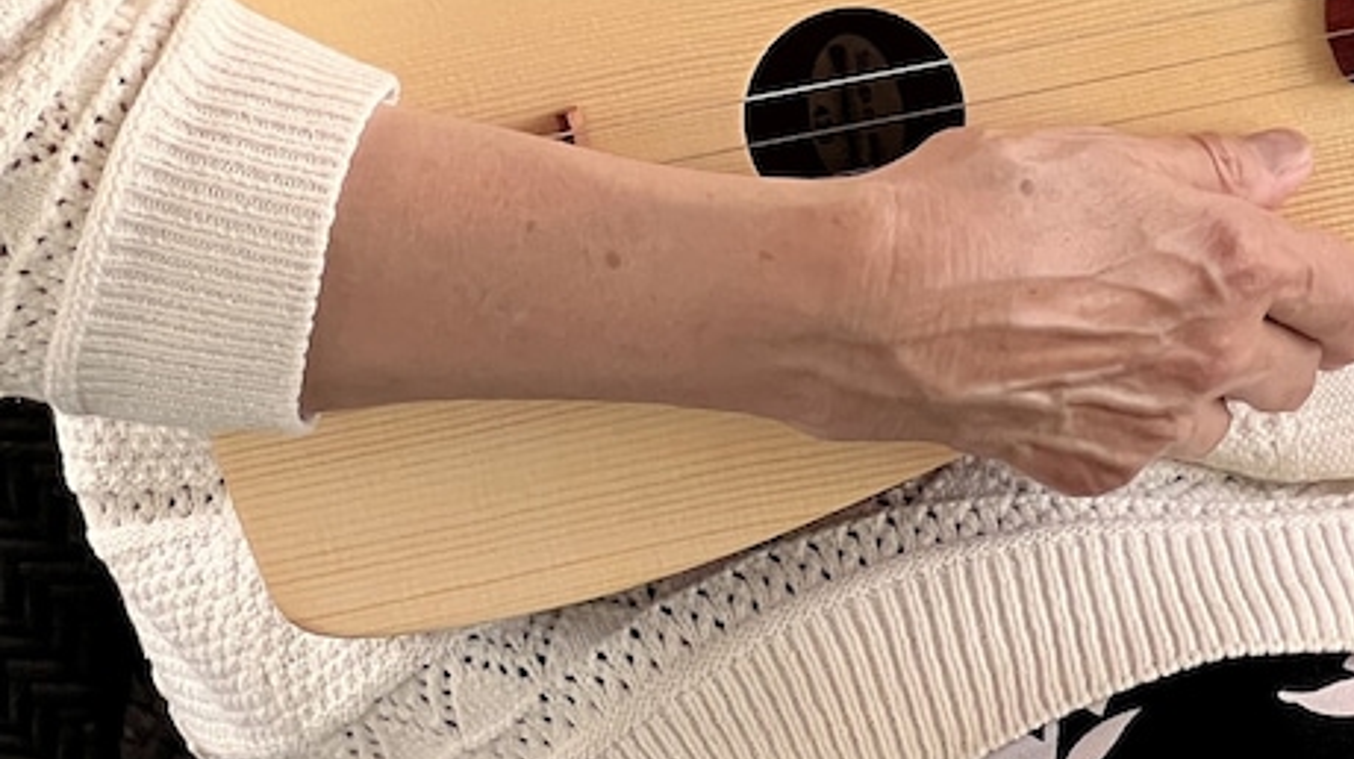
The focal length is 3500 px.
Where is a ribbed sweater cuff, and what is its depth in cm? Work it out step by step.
Location: (213, 230)
Edge pixels: (142, 419), (278, 25)
Apparent span = sqrt((278 - 142)^2 + (419 - 25)^2) = 417 px
Physical span ≈ 9.5 cm
Distance = focal length * physical span / apparent span = 3500 * 9.5 / 417 = 79.7 cm
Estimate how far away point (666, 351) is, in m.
0.820
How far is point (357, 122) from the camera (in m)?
0.808
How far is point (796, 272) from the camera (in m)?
0.818
